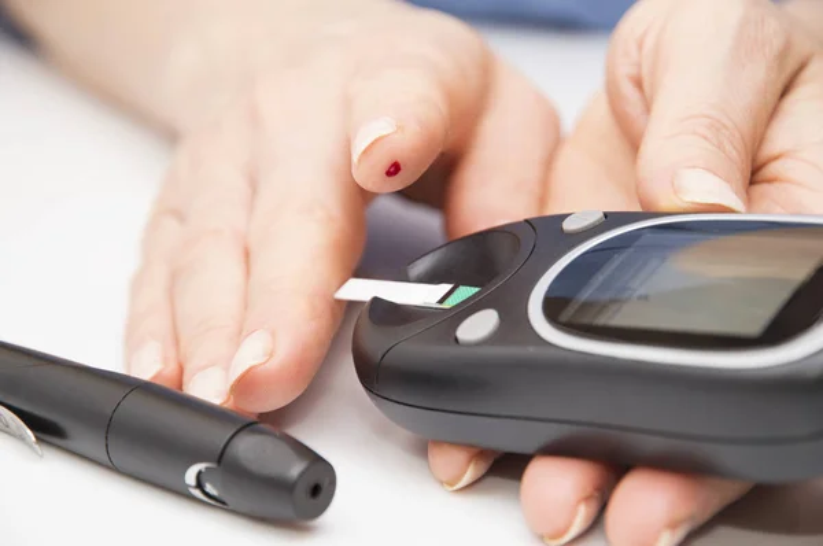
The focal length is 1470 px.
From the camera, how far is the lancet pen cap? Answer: 22.7 cm.
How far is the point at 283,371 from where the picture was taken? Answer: 26.3 cm.
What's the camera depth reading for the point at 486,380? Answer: 23.0 cm.
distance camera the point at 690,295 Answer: 22.6 cm.
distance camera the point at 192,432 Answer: 23.6 cm.
